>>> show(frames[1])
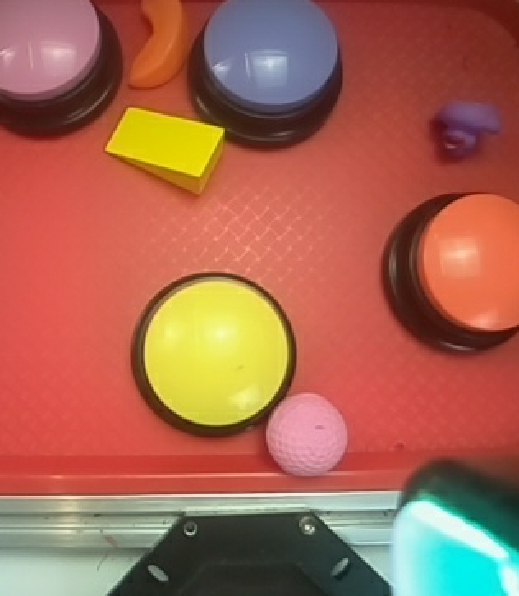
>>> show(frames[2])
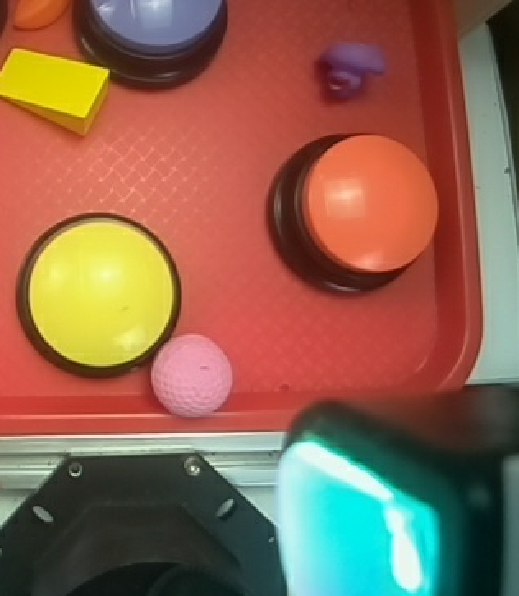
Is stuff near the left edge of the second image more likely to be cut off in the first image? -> no
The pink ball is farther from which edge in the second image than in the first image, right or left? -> right
